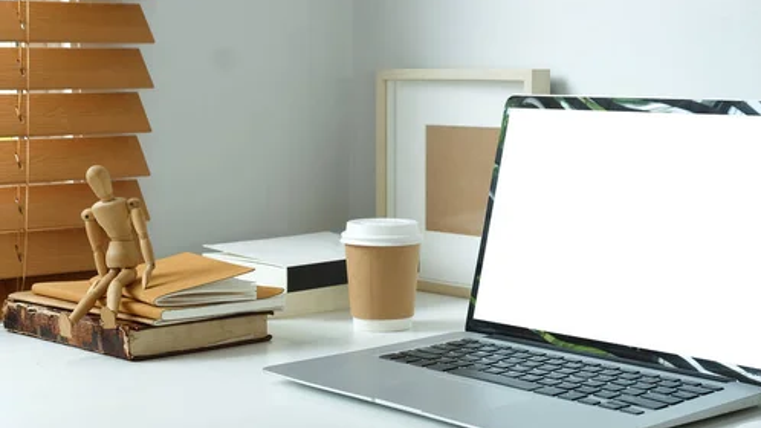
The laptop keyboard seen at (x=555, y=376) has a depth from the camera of one hundred thirty-four centimetres.
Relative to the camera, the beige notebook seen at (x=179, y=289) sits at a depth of one hundred forty-seven centimetres.
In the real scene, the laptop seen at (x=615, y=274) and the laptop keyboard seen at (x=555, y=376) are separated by thirteen centimetres, point to point.
